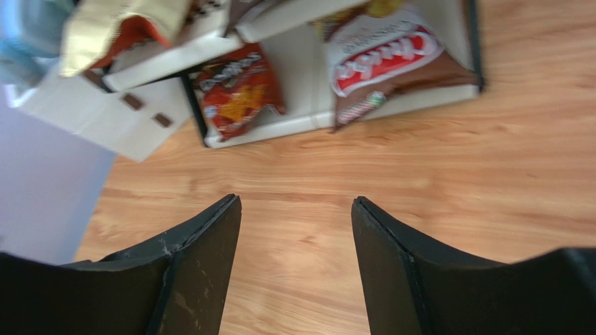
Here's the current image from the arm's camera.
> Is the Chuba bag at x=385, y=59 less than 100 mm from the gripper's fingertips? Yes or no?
no
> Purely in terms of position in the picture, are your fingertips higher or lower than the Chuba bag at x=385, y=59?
lower
